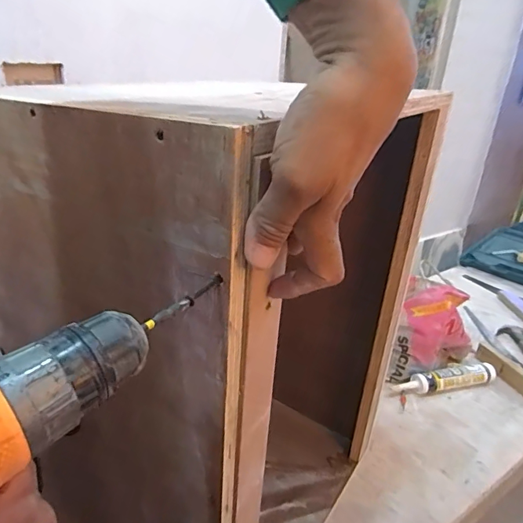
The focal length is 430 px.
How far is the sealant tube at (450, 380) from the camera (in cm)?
105.3
